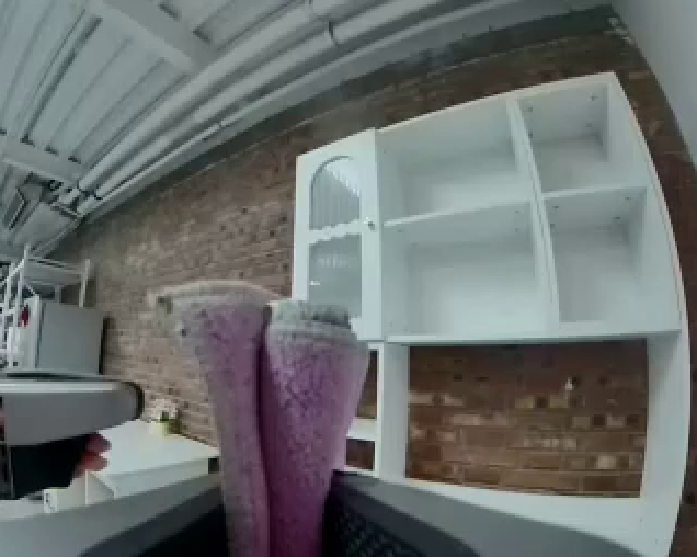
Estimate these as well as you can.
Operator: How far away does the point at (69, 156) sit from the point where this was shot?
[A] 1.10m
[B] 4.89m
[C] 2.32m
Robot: [C] 2.32m
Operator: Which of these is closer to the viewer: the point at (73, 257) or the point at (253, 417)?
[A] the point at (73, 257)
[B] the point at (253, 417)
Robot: [B] the point at (253, 417)
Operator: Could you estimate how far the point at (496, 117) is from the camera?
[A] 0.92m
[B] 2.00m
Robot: [A] 0.92m
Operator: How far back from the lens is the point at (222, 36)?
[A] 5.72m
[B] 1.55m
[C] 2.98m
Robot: [B] 1.55m
